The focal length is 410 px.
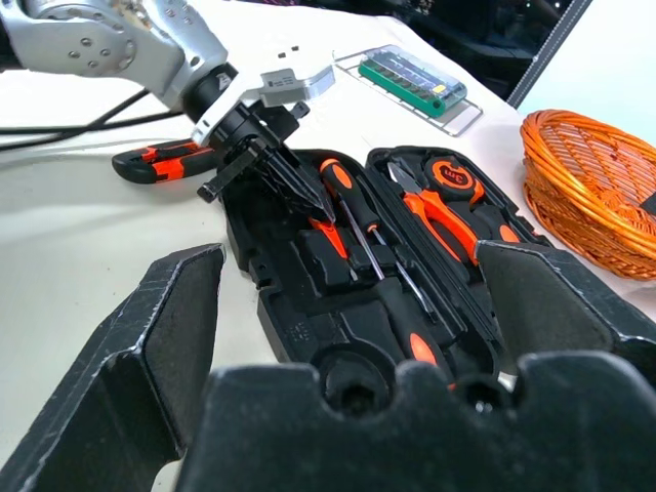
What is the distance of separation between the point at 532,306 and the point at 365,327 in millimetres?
190

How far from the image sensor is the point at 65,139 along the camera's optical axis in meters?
0.32

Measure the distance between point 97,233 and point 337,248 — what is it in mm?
167

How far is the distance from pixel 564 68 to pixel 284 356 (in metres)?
0.78

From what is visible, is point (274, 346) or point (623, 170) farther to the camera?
point (623, 170)

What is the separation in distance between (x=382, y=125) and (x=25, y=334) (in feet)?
1.38

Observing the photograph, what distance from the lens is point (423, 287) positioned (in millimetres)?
304

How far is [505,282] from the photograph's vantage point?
0.292 feet

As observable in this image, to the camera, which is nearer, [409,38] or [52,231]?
[52,231]

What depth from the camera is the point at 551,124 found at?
1.614 ft

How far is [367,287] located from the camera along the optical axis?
29.0 centimetres

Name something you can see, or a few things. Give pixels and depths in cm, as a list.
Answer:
- utility knife (164,160): 31.4 cm

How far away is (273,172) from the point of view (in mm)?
296

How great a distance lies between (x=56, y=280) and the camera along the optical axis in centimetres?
24.2

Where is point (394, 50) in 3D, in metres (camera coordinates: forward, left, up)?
(0.644, -0.114, 0.311)

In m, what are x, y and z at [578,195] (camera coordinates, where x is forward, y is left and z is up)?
(0.348, -0.222, 0.043)

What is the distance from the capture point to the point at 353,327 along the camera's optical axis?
0.26 metres

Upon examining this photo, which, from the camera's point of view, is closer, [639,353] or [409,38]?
[639,353]
